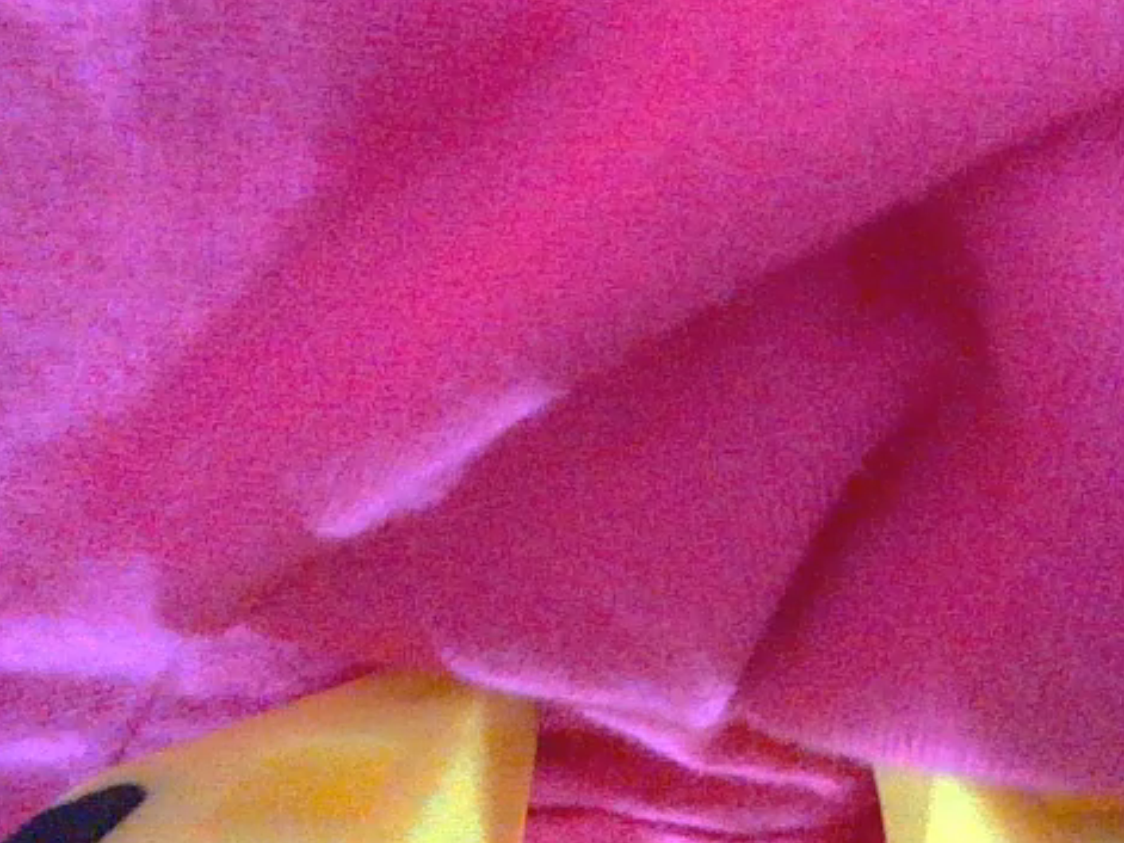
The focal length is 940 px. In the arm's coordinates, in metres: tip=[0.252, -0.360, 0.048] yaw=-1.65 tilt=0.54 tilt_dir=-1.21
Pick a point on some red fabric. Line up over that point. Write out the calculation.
Red fabric: pixel (912, 177)
Going straight down, the gripper lands at: (702, 685)
Error right in the image ~ 0.007 m
Error up in the image ~ 0.051 m
Image right, in the arm's axes = (cos(yaw), sin(yaw)) = (cos(-1.65), sin(-1.65)) = (-0.079, -0.997)
Image up, in the arm's axes = (-sin(yaw), cos(yaw)) = (0.997, -0.079)
Move = error right * image right + error up * image up = 0.007 * (-0.079, -0.997) + 0.051 * (0.997, -0.079) = (0.050, -0.011) m
New position = tip + move = (0.252, -0.360) + (0.050, -0.011) = (0.302, -0.371) m
Length of the move = sqrt(0.050**2 + (-0.011)**2) = 0.051 m
Lined up already (within 0.02 m)? 0.051 >= 0.02, so no
